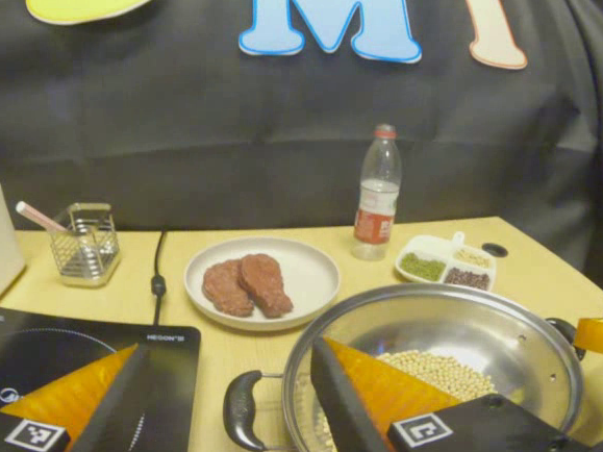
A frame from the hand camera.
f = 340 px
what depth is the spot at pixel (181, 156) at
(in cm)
Seen from the camera, the spot at pixel (181, 156) lies at a depth of 55.7 cm.
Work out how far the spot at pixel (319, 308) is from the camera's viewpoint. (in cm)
The spot at pixel (319, 308) appears at a camera distance of 39.3 cm.
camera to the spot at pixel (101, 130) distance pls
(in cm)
Relative to the camera, the spot at pixel (101, 130) sits at a depth of 48.9 cm.
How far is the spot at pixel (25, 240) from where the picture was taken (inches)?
Along the camera's viewing axis, the spot at pixel (25, 240) is 19.9 in out.
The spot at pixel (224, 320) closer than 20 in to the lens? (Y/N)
Y.
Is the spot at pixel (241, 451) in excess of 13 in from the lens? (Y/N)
N.
